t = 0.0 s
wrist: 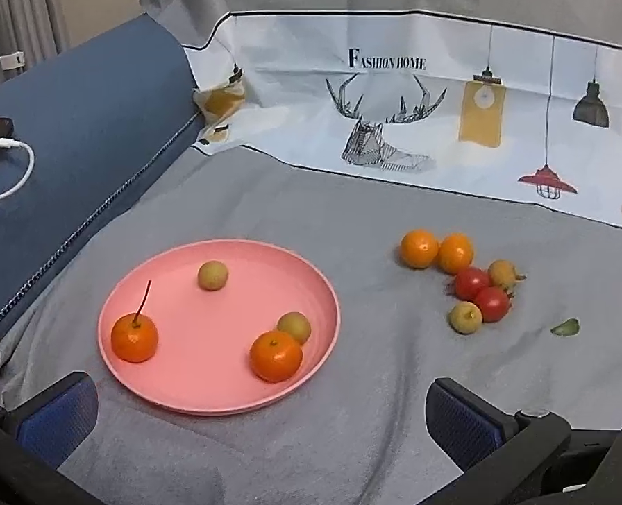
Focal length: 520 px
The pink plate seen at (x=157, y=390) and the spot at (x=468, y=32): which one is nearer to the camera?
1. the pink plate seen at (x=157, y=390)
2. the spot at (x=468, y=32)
1
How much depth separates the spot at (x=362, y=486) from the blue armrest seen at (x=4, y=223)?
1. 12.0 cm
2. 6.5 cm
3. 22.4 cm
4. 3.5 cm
2
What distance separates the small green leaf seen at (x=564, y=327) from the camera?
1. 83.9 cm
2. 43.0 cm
2
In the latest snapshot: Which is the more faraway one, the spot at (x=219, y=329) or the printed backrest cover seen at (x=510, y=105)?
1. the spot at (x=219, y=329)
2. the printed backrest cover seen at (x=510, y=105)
2
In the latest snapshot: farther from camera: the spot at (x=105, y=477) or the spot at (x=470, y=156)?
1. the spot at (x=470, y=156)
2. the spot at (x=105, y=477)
1
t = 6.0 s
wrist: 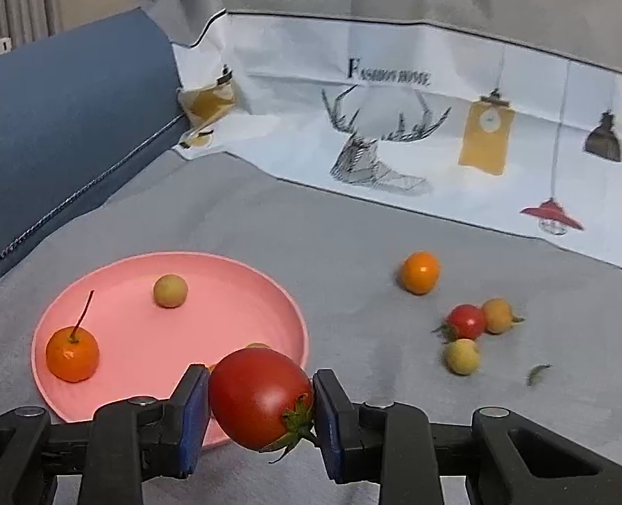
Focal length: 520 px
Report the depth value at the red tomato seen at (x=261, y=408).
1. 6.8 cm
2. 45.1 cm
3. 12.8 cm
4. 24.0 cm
3
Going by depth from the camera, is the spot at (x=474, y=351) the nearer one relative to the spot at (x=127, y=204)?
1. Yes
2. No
1
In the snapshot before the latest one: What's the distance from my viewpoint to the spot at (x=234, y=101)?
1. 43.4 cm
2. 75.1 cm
2
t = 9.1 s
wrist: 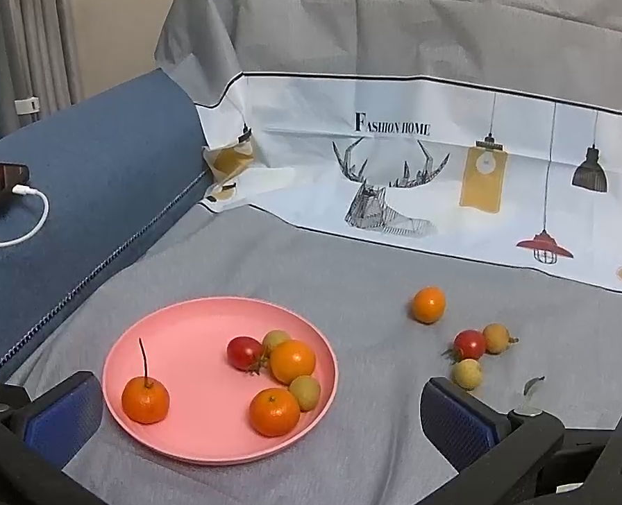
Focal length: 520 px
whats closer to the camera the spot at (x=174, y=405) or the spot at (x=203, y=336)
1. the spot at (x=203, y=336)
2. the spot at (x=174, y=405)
2
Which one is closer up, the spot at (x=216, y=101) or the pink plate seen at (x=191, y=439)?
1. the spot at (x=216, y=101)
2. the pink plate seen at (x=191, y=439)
2
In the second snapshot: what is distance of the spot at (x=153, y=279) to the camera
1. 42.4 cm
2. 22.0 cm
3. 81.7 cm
1
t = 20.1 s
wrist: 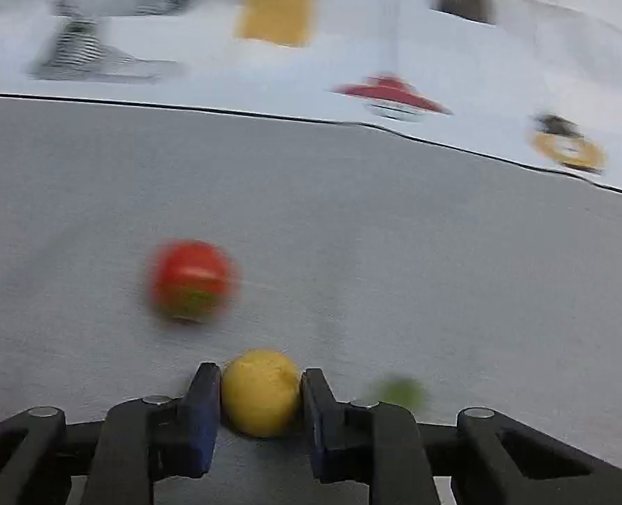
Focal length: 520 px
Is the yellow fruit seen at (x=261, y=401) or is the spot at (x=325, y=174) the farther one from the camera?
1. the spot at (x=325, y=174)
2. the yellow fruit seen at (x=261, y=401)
1
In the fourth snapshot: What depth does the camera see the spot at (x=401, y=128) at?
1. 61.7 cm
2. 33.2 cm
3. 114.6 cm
2
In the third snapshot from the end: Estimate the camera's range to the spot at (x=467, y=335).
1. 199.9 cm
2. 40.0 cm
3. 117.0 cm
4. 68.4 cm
2
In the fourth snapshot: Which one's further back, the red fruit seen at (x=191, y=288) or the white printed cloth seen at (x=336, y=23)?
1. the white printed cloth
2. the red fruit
1
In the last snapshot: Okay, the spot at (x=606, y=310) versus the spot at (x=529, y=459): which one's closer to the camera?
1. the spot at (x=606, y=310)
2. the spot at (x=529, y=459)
2
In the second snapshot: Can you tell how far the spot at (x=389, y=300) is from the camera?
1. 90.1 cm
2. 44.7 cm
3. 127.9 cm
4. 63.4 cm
2
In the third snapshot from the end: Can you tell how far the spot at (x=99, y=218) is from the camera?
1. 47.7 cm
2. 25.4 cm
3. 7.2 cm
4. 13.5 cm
1
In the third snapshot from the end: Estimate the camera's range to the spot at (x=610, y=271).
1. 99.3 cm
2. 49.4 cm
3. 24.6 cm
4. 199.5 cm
2
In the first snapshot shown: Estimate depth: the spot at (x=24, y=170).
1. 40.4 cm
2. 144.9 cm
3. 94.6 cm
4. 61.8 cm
1
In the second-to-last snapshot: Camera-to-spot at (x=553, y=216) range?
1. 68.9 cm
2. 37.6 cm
1
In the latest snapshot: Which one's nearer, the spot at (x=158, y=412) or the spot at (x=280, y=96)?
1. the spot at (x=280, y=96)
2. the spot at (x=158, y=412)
2
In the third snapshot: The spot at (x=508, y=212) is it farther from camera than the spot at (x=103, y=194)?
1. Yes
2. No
1
